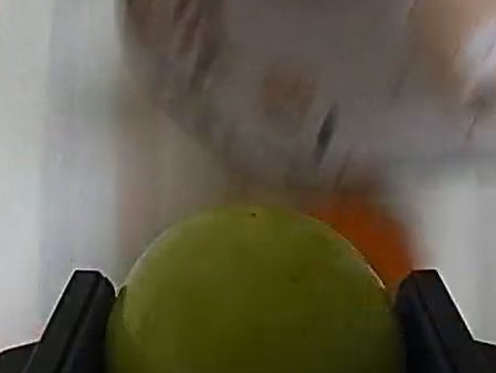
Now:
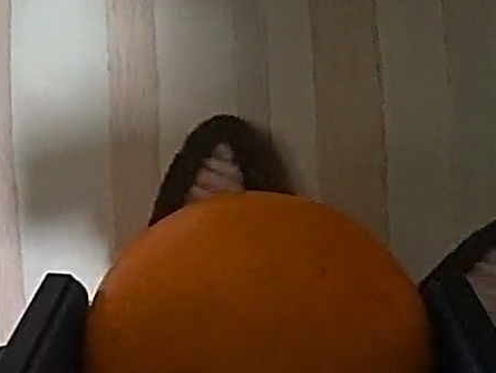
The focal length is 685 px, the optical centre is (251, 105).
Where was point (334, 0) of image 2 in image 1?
[354, 216]
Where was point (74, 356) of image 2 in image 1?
on the gripper
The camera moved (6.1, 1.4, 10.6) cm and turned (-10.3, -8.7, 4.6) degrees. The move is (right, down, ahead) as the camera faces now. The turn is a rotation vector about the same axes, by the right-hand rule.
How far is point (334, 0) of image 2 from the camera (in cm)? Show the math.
Same point in image 1: (354, 216)
Lens distortion: small
With the camera's turn undone = (354, 216) rotated by (10.3, 8.7, -4.6) degrees = (466, 80)
Shift in x = 466 - 334 = 132 px
Pixels from centre = 466 - 251 = 215 px
Depth = (focal length * move right - pixels from centre * move ahead) / shift = (685 * 6.1 - 215 * 10.6) / 132 = (4178.5 - 2279) / 132 = 1899.5 / 132 = 14.4 cm
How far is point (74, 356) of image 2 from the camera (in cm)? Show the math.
Same point in image 1: it moves with the camera, so can't triangulate
Depth ~ 10.3 cm
